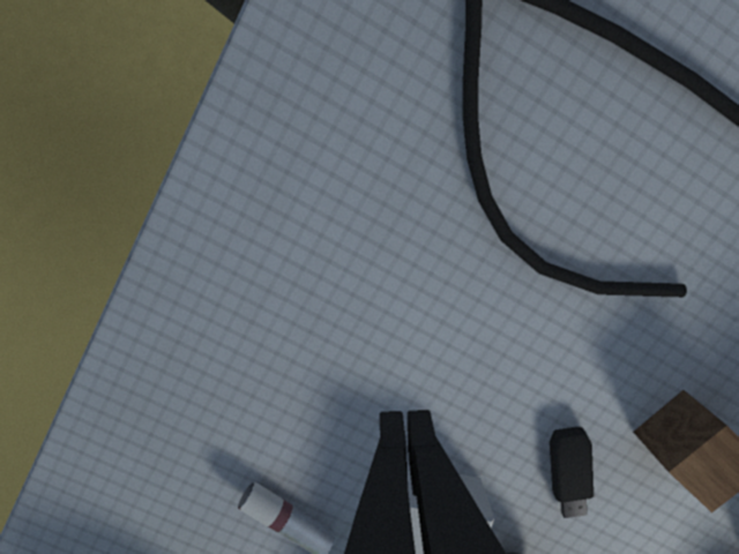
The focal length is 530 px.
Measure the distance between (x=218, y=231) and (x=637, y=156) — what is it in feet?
0.602

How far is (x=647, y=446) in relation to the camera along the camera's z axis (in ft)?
0.828

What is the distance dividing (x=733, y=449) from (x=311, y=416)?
0.189m

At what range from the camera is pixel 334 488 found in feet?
0.888

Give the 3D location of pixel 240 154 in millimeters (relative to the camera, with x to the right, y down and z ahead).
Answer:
(-54, -52, 223)

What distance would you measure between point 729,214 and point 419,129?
0.143 m

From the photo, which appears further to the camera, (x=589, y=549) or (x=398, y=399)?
(x=589, y=549)

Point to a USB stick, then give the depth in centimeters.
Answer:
[572,470], 25.9 centimeters

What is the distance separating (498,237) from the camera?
23.6cm

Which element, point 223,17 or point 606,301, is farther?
point 223,17

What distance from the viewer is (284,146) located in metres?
0.223

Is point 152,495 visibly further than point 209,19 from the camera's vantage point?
No

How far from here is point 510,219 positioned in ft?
0.766

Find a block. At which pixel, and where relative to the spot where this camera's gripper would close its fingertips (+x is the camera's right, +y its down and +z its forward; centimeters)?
(694, 449), offset (13.2, 3.0, 7.9)

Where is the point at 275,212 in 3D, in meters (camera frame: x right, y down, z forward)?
(-0.041, -0.028, 0.230)

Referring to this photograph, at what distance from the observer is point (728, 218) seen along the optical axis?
0.235m

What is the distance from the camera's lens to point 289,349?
24.8cm

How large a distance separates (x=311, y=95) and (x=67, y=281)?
1.011 metres

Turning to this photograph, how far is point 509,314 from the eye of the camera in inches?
9.69

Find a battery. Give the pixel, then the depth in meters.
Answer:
(286, 519), 0.260 meters
